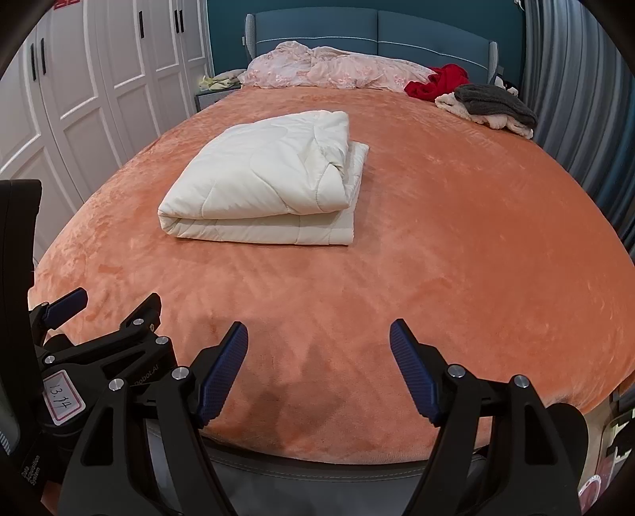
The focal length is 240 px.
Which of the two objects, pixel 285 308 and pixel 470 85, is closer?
pixel 285 308

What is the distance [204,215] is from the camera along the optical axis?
270mm

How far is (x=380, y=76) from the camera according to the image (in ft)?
3.455

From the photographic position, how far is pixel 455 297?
0.799ft

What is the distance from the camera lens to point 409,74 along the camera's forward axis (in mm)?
1037

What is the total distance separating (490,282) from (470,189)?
0.229 metres

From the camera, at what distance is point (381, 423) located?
6.56 inches

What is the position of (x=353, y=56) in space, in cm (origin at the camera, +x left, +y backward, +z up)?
(-21.8, -109.1, 121.4)

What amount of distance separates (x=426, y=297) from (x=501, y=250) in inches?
6.62

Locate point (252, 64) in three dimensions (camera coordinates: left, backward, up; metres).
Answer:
(0.426, -1.187, 1.274)

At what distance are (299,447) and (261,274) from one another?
186 mm

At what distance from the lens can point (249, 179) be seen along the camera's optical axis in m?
0.250

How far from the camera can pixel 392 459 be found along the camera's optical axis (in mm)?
142

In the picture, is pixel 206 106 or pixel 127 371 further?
pixel 206 106

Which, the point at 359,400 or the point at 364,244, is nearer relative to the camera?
the point at 359,400

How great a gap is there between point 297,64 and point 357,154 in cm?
127.3

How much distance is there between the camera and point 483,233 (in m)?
0.312
